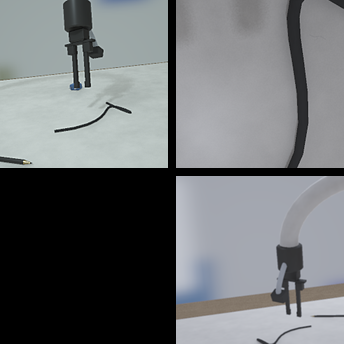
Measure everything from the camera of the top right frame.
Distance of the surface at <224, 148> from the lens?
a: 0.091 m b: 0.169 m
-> b
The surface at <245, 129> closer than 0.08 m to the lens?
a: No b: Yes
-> a
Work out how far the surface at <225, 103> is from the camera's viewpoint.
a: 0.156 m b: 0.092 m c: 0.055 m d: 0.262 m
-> a
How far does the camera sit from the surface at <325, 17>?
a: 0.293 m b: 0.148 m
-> b
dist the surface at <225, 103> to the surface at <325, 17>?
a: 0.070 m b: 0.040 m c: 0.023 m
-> a
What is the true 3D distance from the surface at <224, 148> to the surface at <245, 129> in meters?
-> 0.018 m.
